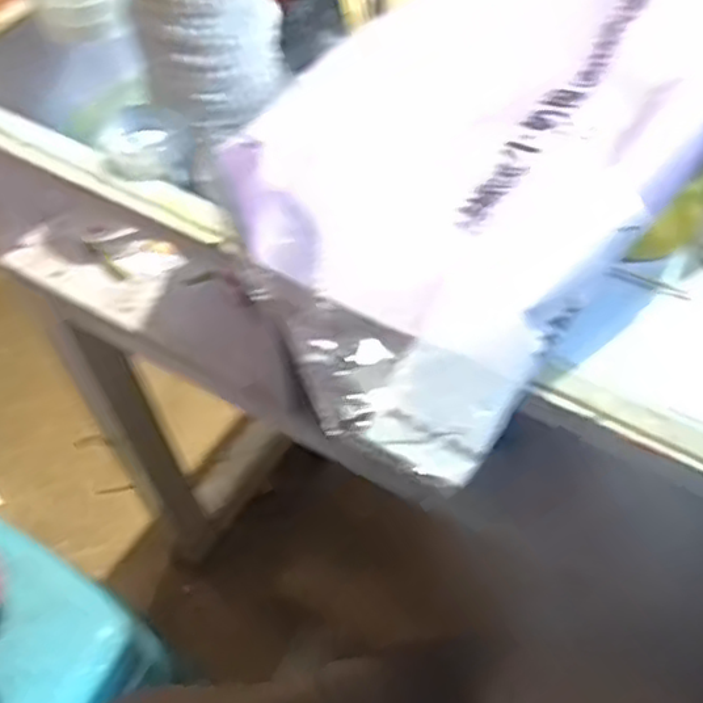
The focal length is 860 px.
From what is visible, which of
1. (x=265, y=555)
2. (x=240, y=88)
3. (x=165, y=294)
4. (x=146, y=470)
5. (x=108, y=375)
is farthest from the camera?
(x=265, y=555)

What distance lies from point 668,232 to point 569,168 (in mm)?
82

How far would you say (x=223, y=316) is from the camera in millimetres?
692

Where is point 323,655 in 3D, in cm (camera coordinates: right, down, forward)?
(-3.2, 36.5, 105.3)

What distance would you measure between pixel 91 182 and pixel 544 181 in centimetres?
28.7

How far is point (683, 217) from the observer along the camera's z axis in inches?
19.33

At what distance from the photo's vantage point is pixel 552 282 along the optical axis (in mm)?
430

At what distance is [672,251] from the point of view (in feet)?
1.62

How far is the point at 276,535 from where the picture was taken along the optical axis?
1201 mm

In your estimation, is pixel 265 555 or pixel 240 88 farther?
pixel 265 555

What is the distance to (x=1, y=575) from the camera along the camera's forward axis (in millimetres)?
751

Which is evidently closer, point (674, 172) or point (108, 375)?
point (674, 172)

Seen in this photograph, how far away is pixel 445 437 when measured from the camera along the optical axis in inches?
16.21

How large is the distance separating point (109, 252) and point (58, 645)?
32.3cm

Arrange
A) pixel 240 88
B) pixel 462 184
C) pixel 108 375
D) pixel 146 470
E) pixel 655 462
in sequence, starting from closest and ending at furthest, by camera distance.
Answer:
pixel 655 462 < pixel 462 184 < pixel 240 88 < pixel 108 375 < pixel 146 470

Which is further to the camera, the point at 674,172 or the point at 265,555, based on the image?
the point at 265,555

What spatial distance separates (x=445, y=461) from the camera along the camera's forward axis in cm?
41.0

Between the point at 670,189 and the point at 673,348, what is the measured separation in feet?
0.36

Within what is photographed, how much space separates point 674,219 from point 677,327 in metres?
0.07

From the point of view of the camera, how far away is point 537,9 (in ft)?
1.87

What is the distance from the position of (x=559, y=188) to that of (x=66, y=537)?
105.0 cm

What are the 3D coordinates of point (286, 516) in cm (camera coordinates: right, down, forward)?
(-8.7, 22.5, 120.0)

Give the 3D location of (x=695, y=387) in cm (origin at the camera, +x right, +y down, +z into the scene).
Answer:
(20.6, 2.2, 49.7)
